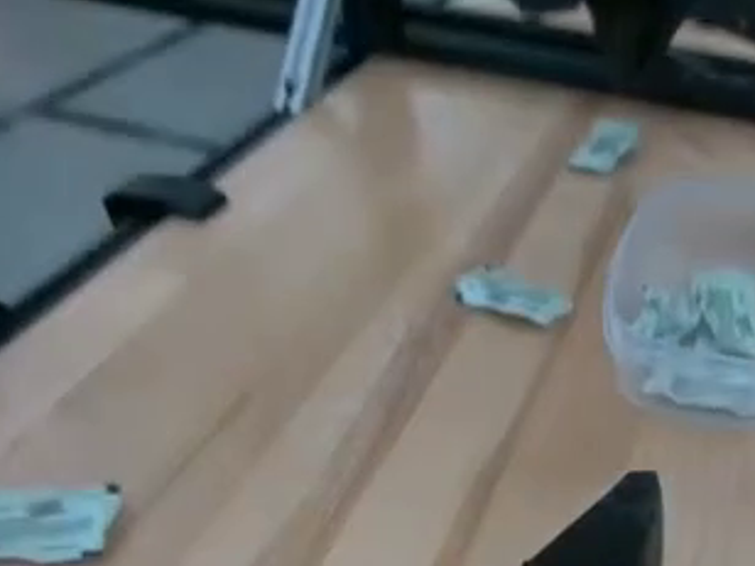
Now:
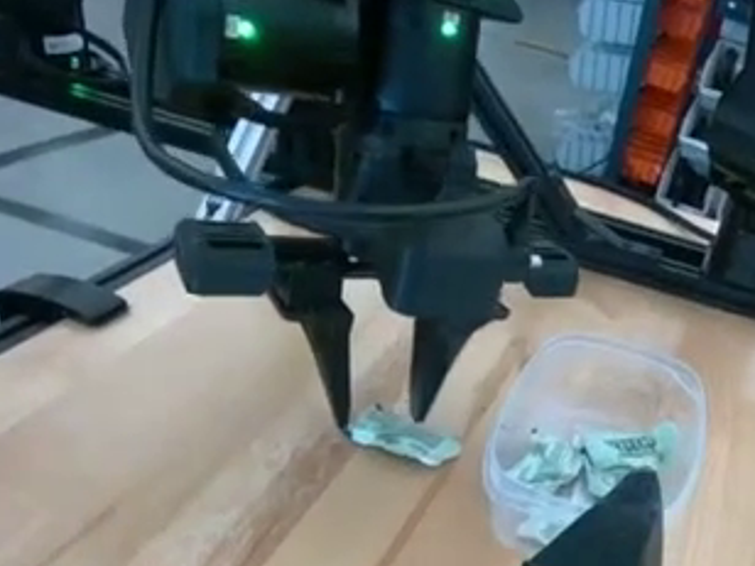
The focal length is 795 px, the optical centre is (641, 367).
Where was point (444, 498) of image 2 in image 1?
[566, 358]
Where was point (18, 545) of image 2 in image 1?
[168, 437]
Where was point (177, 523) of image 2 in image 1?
[309, 405]
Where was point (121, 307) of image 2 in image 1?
[220, 199]
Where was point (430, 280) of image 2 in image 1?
moved
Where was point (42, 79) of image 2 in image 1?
out of view
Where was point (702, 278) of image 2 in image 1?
out of view
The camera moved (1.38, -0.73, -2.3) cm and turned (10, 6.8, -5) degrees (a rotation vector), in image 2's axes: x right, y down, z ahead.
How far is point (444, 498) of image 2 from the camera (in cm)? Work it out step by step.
In image 1: (566, 358)
Lens distortion: small
Without the rotation = (566, 358) rotated by (-10, -6.8, 5) degrees = (462, 488)
Disparity in x = 462 - 444 = 18 px
Pixels from centre = 462 - 641 = -179 px
Depth = (focal length * move right - pixels from centre * move ahead) / disparity = (795 * 1.38 - (-179) * (-2.3)) / 18 = (1097.1 - 411.7) / 18 = 685.4 / 18 = 38.1 cm
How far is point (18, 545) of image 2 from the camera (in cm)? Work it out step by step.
In image 1: (168, 437)
Lens distortion: too large to triangulate
Depth ~ 30.8 cm
